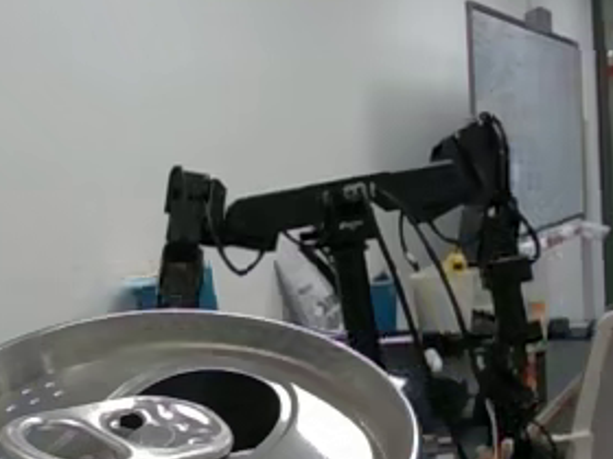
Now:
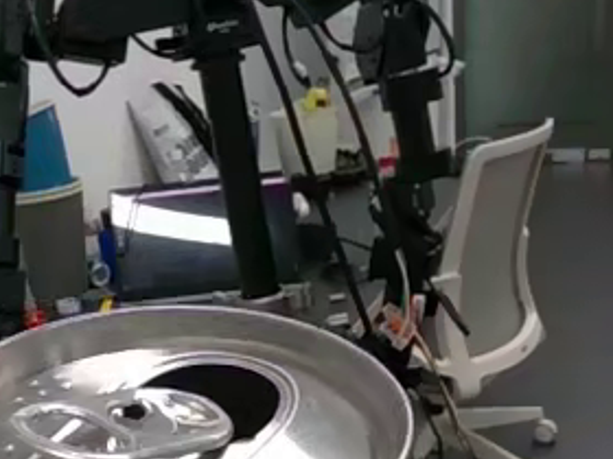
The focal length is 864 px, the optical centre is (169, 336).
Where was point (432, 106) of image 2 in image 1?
[525, 284]
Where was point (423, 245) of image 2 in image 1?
[519, 399]
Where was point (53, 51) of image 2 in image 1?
[222, 241]
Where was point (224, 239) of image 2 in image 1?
hidden
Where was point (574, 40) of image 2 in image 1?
out of view
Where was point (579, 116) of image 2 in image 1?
out of view
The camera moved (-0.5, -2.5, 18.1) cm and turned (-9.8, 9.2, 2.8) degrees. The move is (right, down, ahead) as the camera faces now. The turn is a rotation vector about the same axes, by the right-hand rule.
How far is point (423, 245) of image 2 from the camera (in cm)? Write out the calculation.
In image 1: (519, 399)
Lens distortion: small
Without the rotation = (519, 399) rotated by (9.8, -9.2, -2.8) degrees = (366, 238)
Shift in x = 366 - 423 = -57 px
Pixels from centre = 366 - 169 = 197 px
Depth = (focal length * move right - pixels from centre * move ahead) / shift = (864 * (-0.5) - 197 * 18.1) / (-57) = (-432 - 3565.7) / (-57) = -3997.7 / (-57) = 70.1 cm
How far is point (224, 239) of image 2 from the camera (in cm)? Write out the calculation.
In image 1: hidden, so can't triangulate
Estimated depth ≈ 165.2 cm
